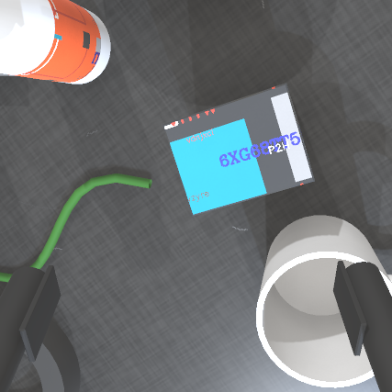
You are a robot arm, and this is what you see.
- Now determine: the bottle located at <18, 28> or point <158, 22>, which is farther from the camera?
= point <158, 22>
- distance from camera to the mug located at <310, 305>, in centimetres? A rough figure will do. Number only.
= 30
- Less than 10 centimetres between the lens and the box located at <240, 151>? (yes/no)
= No.
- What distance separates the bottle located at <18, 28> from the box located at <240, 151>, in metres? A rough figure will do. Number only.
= 0.11
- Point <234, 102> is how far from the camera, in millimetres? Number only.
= 212
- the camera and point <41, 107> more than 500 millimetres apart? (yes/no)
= No.
